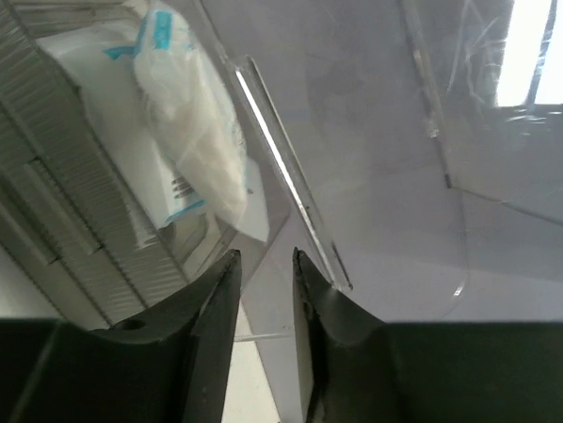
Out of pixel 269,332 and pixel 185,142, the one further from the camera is pixel 269,332.
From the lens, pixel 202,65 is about 23.3 centimetres away.
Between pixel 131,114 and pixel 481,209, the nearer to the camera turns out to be pixel 131,114.
